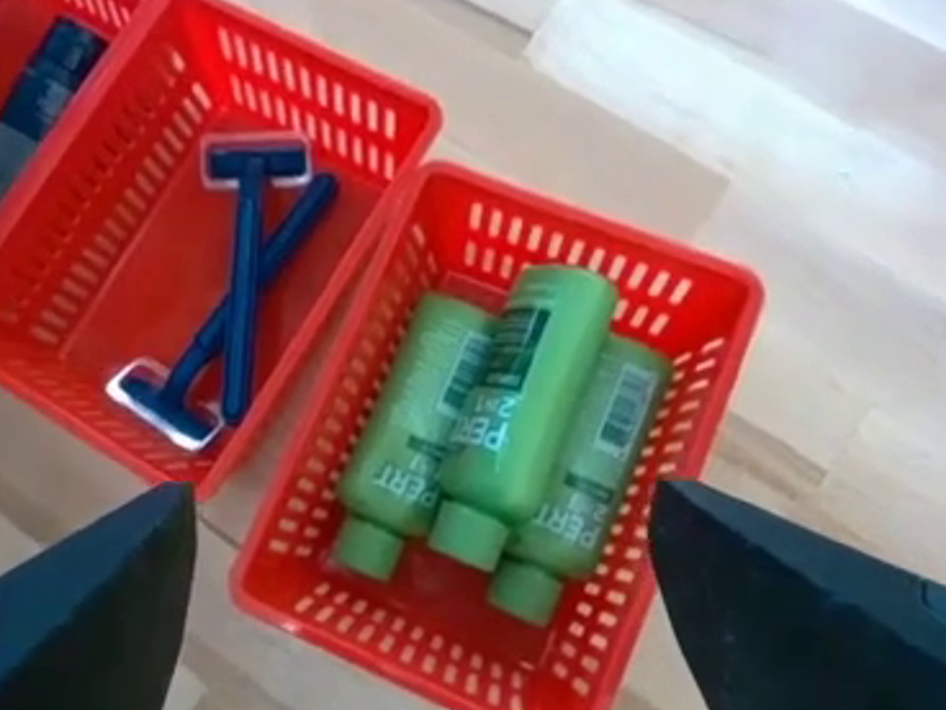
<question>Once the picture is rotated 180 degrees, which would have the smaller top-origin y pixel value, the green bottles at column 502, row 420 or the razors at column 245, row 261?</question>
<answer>The green bottles.</answer>
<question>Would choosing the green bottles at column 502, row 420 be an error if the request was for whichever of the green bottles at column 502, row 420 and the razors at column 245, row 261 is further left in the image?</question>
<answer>Yes.</answer>
